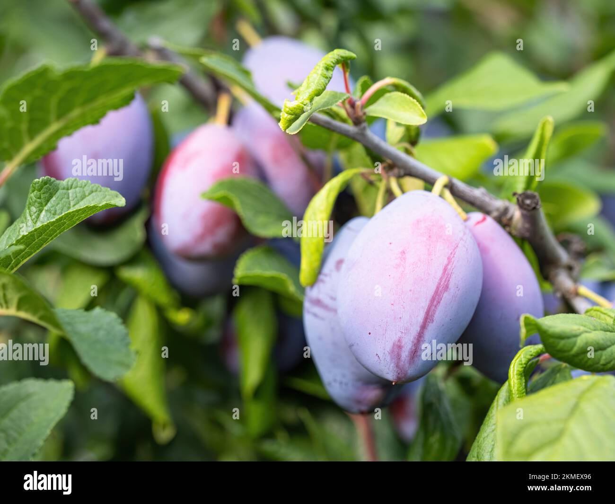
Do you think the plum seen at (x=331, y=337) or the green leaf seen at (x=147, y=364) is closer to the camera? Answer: the plum
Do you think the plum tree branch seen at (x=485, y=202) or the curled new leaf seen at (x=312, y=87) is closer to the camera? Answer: the curled new leaf
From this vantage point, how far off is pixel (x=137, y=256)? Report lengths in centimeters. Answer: 35.5 centimeters
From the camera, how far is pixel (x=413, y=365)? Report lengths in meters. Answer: 0.255 meters
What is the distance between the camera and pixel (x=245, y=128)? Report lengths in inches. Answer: 14.3 inches
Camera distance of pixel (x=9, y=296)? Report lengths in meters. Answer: 0.250 meters
